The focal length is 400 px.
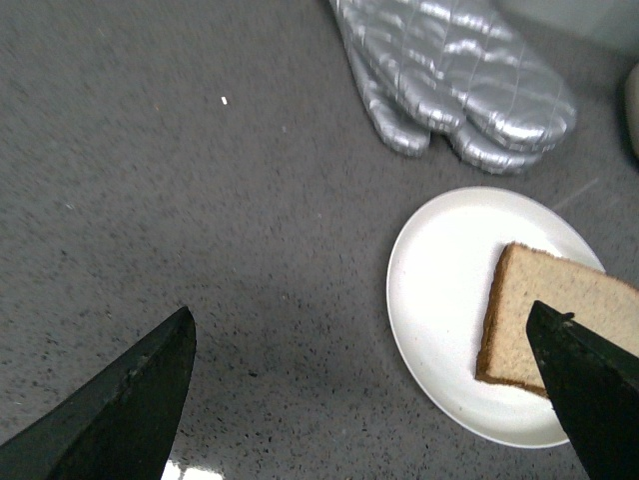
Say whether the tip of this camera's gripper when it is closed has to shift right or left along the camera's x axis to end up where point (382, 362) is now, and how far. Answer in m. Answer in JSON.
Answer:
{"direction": "right", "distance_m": 0.033}

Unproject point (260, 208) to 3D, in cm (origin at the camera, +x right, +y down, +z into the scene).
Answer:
(-4.4, -2.8, 29.9)

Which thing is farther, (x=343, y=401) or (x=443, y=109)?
(x=443, y=109)

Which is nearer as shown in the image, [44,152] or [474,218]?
[44,152]

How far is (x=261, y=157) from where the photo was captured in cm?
31.7

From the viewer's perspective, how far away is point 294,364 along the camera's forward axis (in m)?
0.26

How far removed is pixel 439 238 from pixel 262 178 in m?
0.15

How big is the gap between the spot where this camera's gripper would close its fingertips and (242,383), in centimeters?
17.1

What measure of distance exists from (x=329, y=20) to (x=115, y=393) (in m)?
0.42

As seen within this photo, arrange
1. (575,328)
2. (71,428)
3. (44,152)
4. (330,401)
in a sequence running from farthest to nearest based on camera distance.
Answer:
(44,152)
(330,401)
(575,328)
(71,428)

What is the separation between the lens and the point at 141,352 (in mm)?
81

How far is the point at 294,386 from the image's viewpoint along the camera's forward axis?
0.25m

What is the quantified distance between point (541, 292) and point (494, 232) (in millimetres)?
61

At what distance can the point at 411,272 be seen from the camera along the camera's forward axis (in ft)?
0.99

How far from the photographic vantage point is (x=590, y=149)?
1.312ft

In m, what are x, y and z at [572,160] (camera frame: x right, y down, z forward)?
(0.249, -0.084, 0.389)

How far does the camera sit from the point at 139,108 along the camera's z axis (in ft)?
1.03

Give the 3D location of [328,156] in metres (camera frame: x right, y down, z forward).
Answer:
(0.008, -0.074, 0.331)

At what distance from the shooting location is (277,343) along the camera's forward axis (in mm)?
262

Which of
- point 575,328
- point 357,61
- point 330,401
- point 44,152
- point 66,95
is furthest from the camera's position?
point 357,61

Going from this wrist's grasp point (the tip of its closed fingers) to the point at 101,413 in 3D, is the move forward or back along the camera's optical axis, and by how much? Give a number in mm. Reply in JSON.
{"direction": "back", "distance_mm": 36}

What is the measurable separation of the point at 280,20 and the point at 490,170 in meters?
0.25

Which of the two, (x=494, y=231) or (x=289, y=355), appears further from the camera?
(x=494, y=231)

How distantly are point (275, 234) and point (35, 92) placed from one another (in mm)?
214

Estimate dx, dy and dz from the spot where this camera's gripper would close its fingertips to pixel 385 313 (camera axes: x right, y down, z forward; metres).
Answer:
(0.037, 0.030, 0.184)

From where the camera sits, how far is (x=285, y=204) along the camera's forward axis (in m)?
0.30

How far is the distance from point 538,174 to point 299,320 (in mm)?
270
